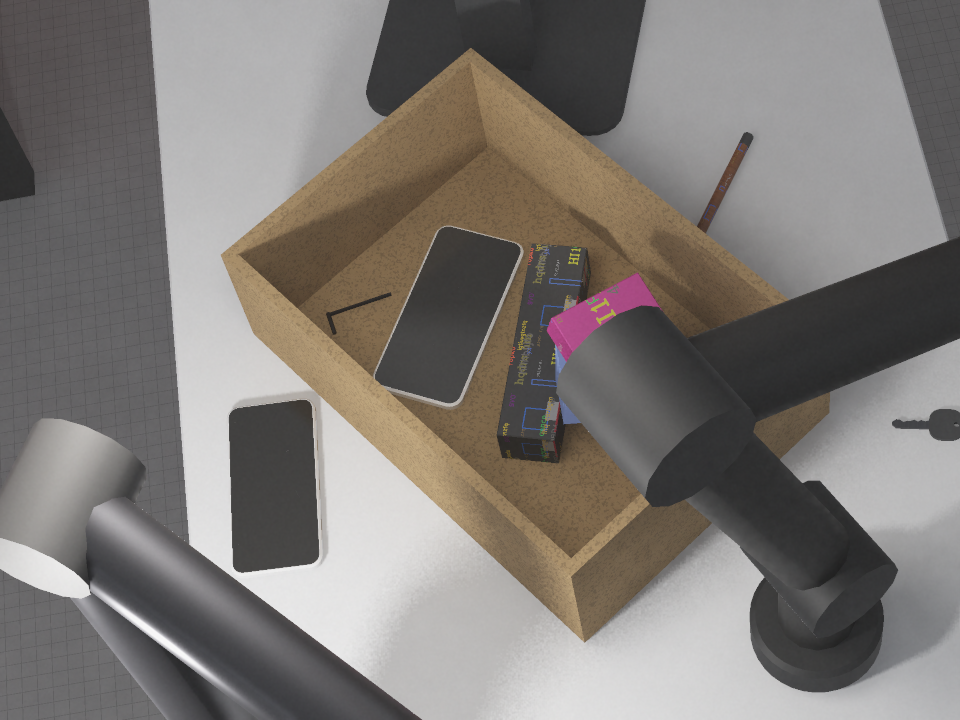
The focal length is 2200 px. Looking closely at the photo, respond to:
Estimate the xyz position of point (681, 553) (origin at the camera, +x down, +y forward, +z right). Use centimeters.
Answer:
(14.3, 162.3, 14.9)

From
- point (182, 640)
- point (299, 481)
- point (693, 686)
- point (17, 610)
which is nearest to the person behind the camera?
point (182, 640)

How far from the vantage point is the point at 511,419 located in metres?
1.647

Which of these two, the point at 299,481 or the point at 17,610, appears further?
the point at 17,610

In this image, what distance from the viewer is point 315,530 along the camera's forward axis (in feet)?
5.444

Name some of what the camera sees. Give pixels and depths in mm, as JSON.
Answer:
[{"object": "pen", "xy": [725, 181], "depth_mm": 1767}, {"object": "hex key", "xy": [352, 307], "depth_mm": 1755}]

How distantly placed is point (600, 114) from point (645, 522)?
1.390ft

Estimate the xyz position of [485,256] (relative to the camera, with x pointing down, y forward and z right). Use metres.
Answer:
(-0.083, 1.757, 0.004)

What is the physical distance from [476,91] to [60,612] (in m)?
1.199

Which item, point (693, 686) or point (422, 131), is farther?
point (422, 131)

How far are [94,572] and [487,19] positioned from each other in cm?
82.2

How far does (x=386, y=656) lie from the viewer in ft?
5.286

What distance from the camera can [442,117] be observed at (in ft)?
5.709

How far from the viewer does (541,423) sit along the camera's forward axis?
64.65 inches

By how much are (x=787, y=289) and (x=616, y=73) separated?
249 millimetres

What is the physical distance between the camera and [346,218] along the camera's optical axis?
1.733m

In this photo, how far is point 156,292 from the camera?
2913mm

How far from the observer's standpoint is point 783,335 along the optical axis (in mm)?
1164
